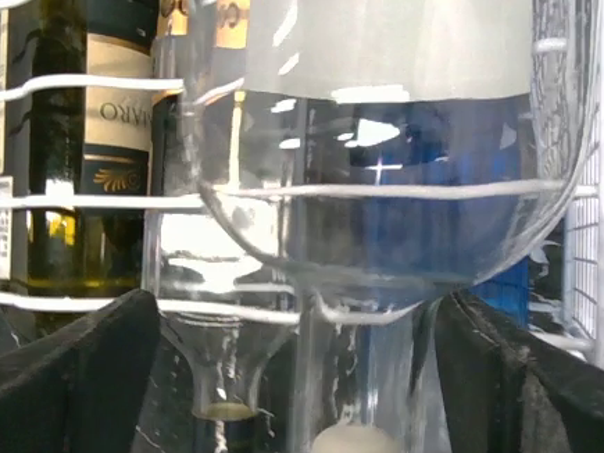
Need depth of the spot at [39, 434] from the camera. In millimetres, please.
89 millimetres
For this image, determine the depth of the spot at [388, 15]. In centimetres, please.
15.3 centimetres
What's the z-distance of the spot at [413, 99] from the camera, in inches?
6.0 inches
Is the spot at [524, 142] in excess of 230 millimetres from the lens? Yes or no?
No
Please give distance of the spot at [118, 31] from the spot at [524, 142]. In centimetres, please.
19.0 centimetres
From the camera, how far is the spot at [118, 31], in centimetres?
26.9 centimetres
